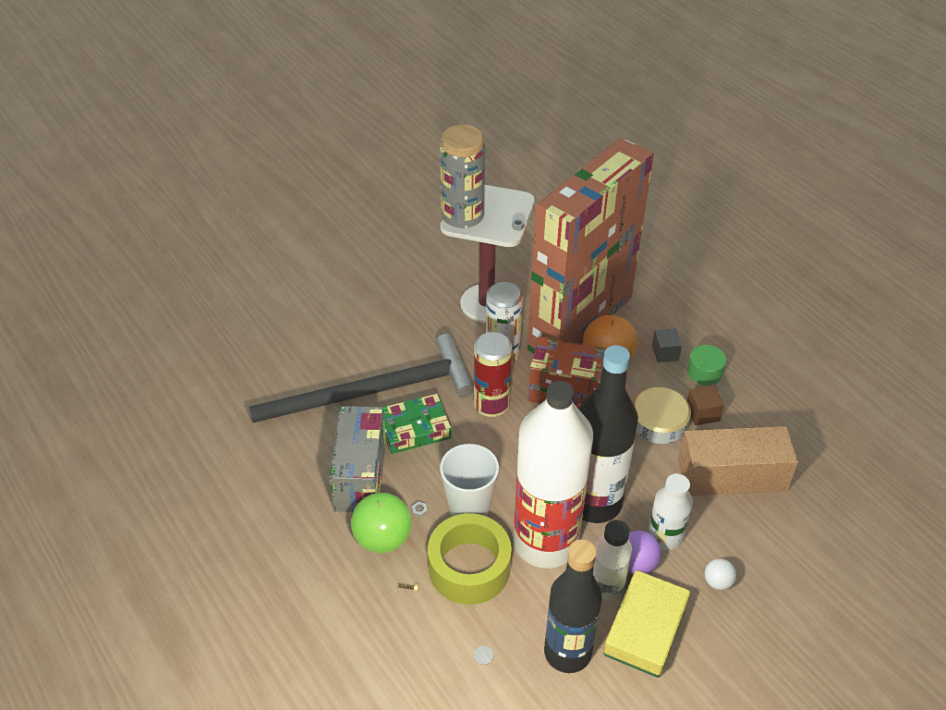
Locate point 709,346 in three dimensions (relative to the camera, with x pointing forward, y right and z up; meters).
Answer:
(1.684, 0.359, 0.013)

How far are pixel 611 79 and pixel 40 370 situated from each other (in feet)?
3.980

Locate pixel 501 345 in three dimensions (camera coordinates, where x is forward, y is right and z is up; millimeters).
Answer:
(1547, 39, 14)

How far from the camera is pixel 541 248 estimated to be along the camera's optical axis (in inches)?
61.00

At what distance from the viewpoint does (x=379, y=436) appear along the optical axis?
150.7cm

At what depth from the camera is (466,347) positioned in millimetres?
1726

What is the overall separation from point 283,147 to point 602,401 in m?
0.978

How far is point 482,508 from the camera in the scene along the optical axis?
1.478m

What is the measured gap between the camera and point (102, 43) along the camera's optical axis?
2.289 m

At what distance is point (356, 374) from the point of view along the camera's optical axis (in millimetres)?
1687

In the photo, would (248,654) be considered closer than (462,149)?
Yes

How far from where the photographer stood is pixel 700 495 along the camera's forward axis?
153.9cm

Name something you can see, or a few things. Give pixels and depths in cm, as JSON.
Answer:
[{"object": "box", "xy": [357, 456], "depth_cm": 148.4}]

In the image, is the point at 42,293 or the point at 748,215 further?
the point at 748,215

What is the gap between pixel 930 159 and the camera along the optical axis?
204.3 centimetres

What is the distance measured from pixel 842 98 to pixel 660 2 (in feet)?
1.555

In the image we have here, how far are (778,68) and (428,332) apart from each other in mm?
1003

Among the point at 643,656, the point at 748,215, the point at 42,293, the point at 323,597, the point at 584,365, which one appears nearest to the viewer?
the point at 643,656
